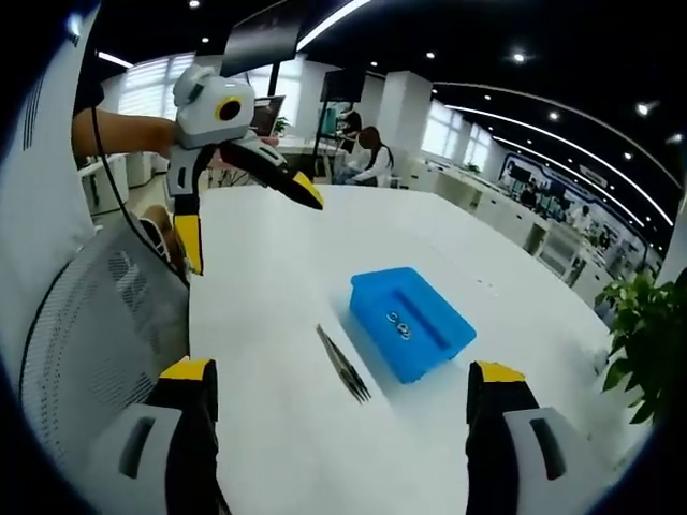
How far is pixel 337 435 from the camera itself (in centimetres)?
18.4

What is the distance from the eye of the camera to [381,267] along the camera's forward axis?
464 mm

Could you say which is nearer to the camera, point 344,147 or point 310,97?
point 344,147

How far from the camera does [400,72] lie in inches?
121.56

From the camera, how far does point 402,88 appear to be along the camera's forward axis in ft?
10.52

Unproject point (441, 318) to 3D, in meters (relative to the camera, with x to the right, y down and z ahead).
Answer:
(0.148, 0.085, 0.322)

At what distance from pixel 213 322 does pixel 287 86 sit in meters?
4.43

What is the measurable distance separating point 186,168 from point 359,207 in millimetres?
635

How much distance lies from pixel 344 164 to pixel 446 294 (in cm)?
225.0

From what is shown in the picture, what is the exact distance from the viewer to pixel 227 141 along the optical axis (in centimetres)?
19.3

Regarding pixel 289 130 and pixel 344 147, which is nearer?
pixel 344 147

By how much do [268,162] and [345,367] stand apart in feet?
0.84

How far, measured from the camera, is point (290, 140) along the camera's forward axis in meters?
2.43

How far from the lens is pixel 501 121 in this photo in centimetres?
376.6

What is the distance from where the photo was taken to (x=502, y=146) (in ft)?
15.96

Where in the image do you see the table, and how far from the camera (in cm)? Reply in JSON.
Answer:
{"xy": [268, 300], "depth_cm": 32.6}

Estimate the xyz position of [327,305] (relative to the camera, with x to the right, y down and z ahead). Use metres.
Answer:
(-0.027, 0.066, 0.346)

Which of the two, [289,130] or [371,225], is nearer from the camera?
[371,225]
